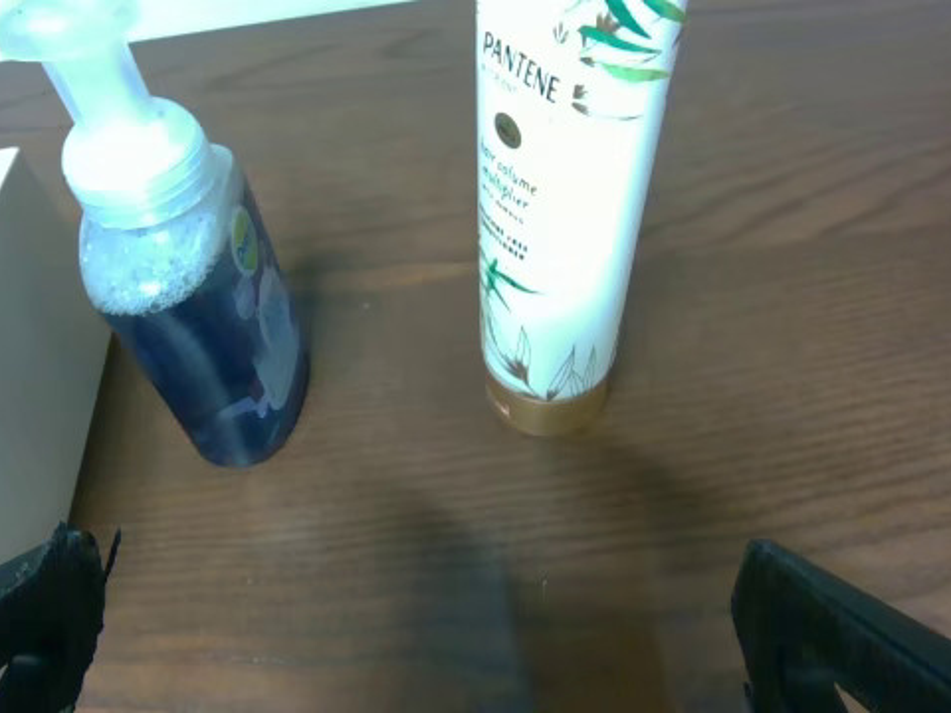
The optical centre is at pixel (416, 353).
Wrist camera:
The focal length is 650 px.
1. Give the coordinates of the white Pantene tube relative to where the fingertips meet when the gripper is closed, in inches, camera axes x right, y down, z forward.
(1.3, -3.9, 1.7)
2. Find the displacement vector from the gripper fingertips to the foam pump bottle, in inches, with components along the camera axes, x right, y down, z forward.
(-2.8, -2.5, 3.7)
